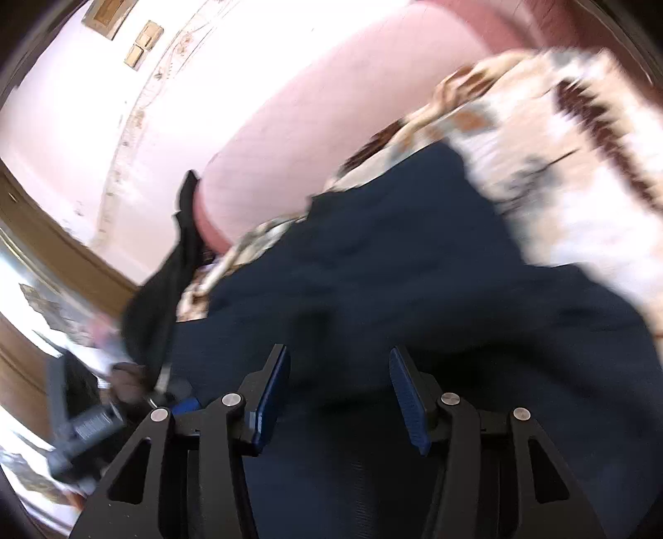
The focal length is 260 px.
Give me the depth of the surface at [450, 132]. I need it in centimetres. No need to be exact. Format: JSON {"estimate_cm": 23}
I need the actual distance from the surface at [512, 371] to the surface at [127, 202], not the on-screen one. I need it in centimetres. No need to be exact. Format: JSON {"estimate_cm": 116}
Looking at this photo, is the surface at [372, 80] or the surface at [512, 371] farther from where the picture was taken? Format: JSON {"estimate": "surface at [372, 80]"}
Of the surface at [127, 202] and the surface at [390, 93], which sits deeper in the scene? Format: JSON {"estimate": "surface at [127, 202]"}
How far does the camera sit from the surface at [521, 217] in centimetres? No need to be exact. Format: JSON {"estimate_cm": 13}
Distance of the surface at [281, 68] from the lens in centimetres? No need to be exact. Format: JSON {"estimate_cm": 44}
